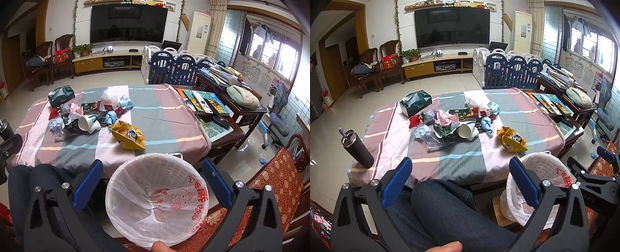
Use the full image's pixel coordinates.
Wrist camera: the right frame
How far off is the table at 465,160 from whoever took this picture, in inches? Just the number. 14.8
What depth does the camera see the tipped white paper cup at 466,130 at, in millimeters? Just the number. 423
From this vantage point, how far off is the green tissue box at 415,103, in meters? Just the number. 0.559
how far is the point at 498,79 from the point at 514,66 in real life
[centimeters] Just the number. 35.3
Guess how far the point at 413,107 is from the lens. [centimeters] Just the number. 55.2
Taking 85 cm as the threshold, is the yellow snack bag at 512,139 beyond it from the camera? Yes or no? No
